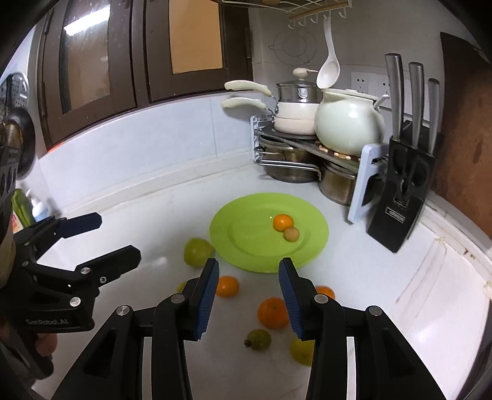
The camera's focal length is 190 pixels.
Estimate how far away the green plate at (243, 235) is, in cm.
34.6
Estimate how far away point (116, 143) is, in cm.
41.6
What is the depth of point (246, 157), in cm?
62.3
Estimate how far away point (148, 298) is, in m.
0.247
